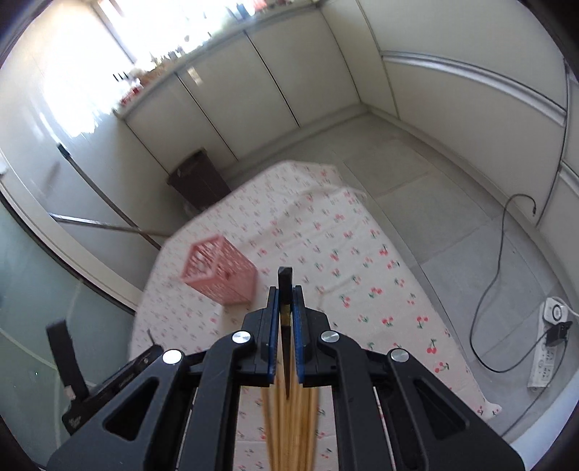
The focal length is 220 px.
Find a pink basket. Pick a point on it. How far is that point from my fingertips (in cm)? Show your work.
Where the fingertips would meet: at (287, 301), depth ≈ 12.9 cm
Pink basket: at (221, 270), depth ≈ 30.6 cm
Forward = object depth − fingertip depth = 30.6 − 12.9 = 17.7 cm
Right of the fingertips ≈ -9.3 cm
Down from the fingertips ≈ 0.7 cm
Straight-line distance = √(forward² + right² + down²) = √(17.7² + (-9.3)² + 0.7²) = 20.0 cm
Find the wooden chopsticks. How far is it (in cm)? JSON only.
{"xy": [290, 428], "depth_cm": 19.8}
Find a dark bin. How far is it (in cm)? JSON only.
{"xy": [197, 181], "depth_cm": 97.6}
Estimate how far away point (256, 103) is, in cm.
101.2
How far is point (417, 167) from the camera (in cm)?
70.9
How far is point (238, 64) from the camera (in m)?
0.838
